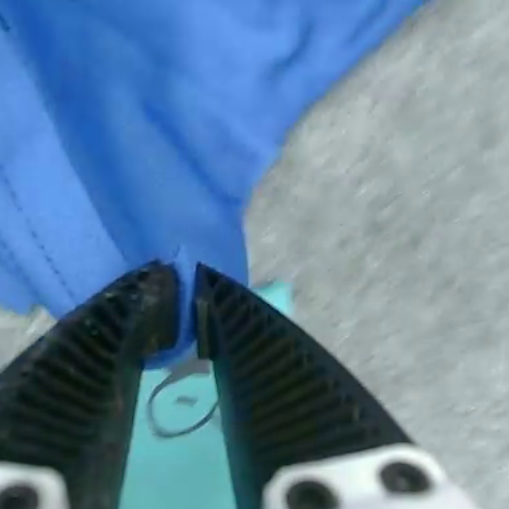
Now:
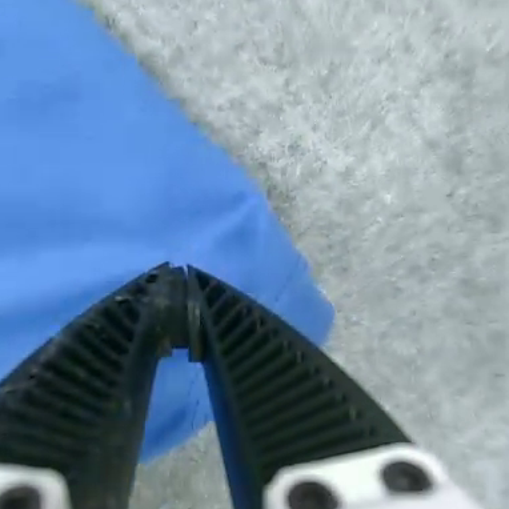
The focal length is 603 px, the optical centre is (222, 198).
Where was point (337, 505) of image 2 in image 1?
on the gripper
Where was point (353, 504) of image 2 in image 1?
on the gripper
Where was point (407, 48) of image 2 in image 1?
out of view
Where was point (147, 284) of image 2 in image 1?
on the gripper
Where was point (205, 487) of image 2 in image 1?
[371, 146]
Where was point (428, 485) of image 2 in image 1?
on the gripper
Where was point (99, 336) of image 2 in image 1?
on the gripper
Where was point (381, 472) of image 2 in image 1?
on the gripper
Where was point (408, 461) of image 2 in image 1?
on the gripper
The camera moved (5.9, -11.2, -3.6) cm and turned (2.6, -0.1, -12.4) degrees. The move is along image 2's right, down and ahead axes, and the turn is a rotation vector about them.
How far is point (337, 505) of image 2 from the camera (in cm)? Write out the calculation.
Match in image 1: it moves with the camera, so can't triangulate
Depth by eye: about 7.4 cm
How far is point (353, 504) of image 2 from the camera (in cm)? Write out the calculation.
Match in image 1: it moves with the camera, so can't triangulate
Depth by eye: about 7.3 cm
